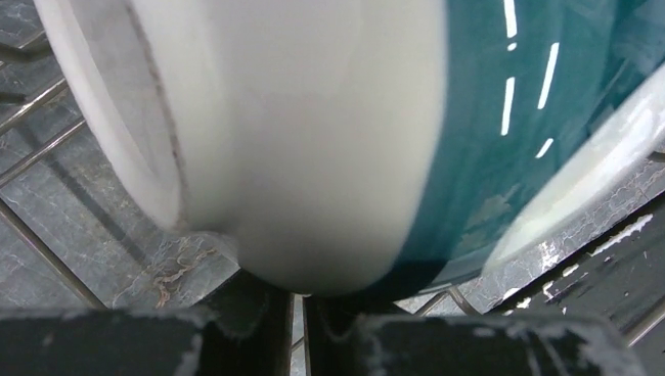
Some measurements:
Q1. What is the depth value of point (588,296)? Tell me briefly.
A1. 0.269m from the camera.

Q2. If I'm looking through this camera, how far away is point (387,109)? Tell me briefly.
A2. Maybe 0.068m.

Q3. Estimate the distance between the camera and point (405,47). Tell me briefly.
A3. Roughly 0.064m.

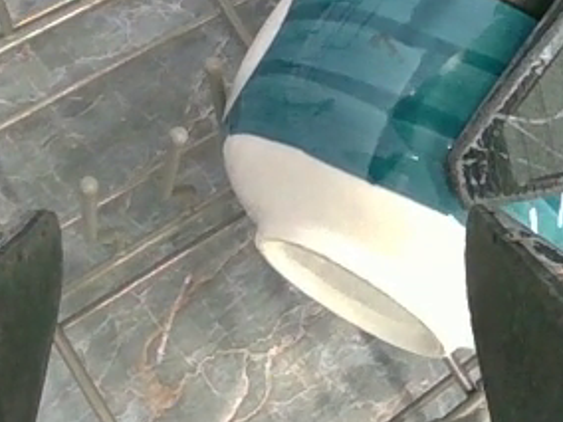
Q4. What is the depth value of point (62,212)? Tell me briefly.
A4. 0.320m from the camera.

Q5. If I'm looking through this camera, how far away is point (113,159)? Tell me briefly.
A5. Maybe 0.327m.

Q6. Estimate the distance between the camera and point (82,187). Tell me briefly.
A6. Roughly 0.320m.

